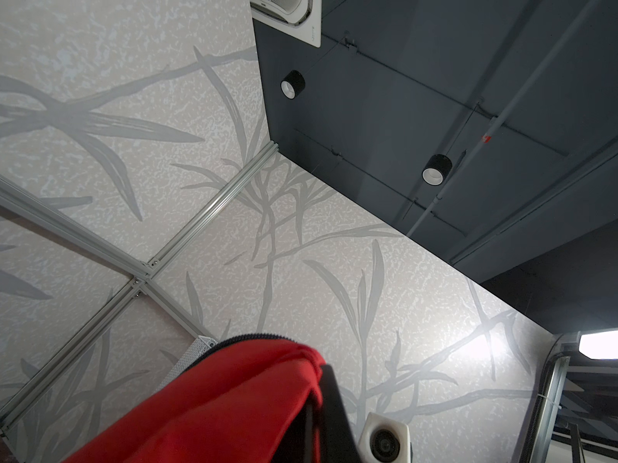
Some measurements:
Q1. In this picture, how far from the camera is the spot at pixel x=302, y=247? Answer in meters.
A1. Approximately 0.816 meters.

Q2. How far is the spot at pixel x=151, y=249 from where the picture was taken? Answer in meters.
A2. 0.742 meters or so.

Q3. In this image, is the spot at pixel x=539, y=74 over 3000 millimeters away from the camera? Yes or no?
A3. No

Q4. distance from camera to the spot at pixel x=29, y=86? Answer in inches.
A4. Around 14.8 inches.

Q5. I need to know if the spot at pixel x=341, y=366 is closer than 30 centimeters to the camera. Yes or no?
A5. No

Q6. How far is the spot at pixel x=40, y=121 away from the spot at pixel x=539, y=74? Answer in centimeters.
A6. roughly 192.7 centimeters

